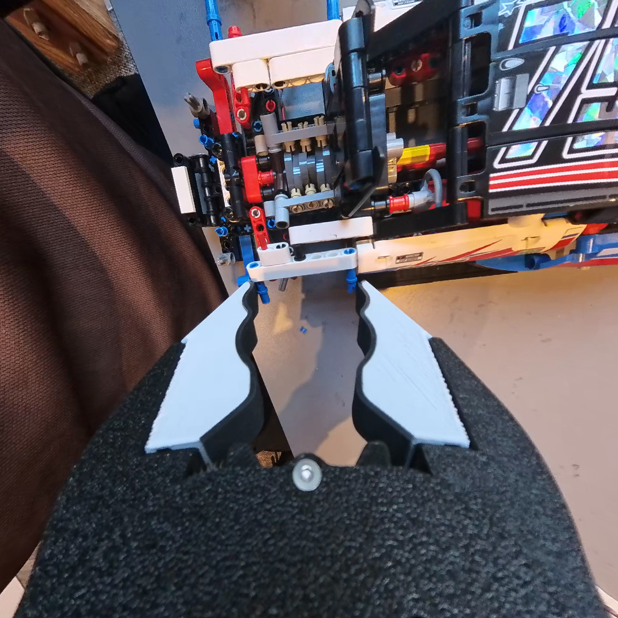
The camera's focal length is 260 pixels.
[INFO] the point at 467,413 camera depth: 6.8 cm
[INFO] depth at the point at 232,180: 13.5 cm
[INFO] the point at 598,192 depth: 8.8 cm
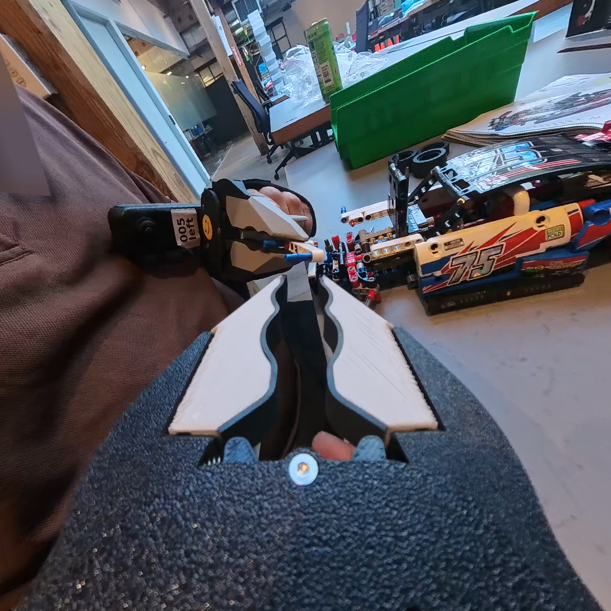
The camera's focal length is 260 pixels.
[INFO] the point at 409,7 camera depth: 301.1 cm
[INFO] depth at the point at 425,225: 20.4 cm
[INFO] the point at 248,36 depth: 465.1 cm
